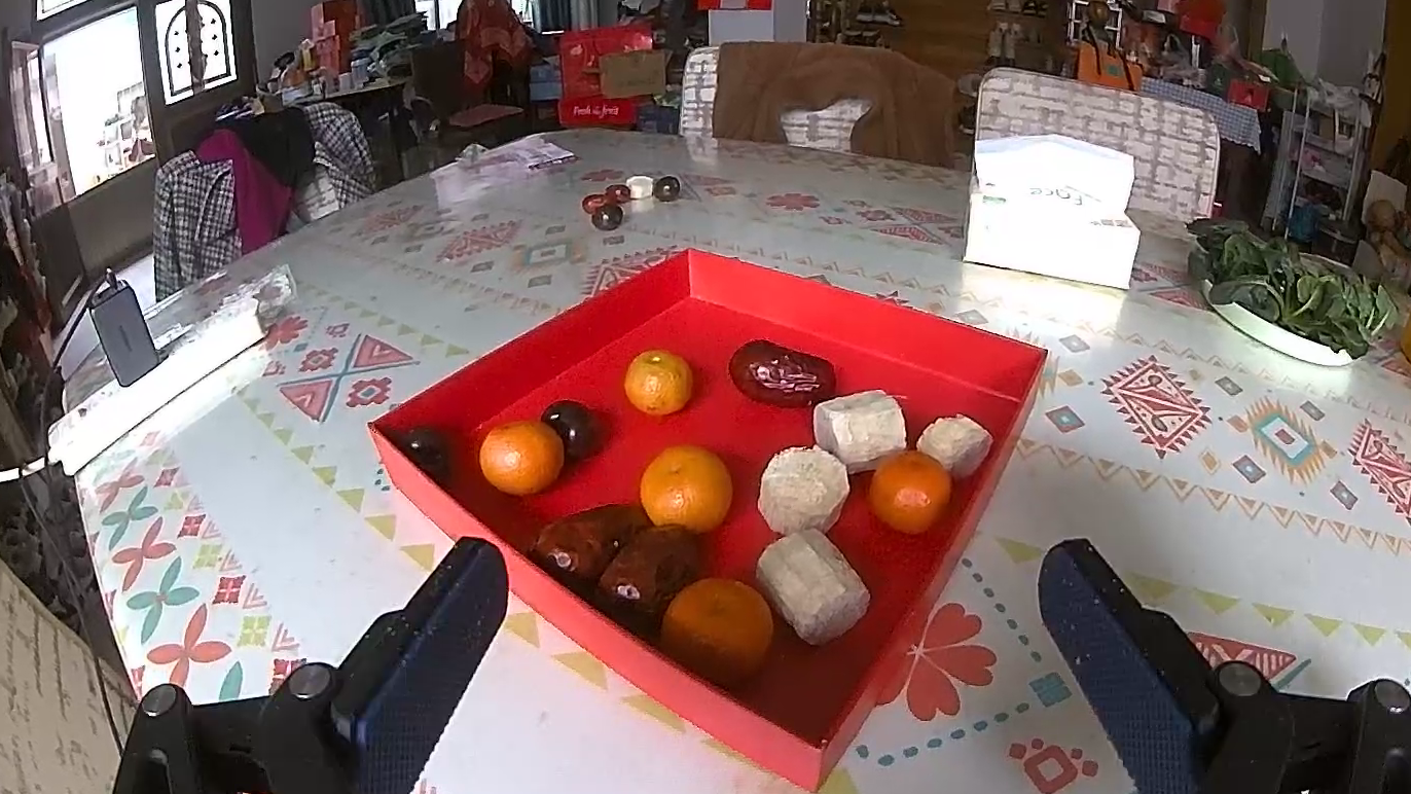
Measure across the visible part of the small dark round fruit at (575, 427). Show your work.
Physical span ≈ 2.8 cm
Edge pixels: (557, 401), (593, 453)
Span in pixels = √((593 − 557)² + (453 − 401)²) = 63 px
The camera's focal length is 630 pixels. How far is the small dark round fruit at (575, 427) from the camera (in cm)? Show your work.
Distance from the camera = focal length × physical span ÷ span in pixels = 630 × 2.8 ÷ 63 = 28.0 cm
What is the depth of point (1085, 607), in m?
0.087
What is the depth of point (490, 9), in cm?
290.9
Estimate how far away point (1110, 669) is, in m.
0.076
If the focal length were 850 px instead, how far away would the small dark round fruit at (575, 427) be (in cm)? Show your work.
Distance from the camera = focal length × physical span ÷ span in pixels = 850 × 2.8 ÷ 63 = 37.8 cm
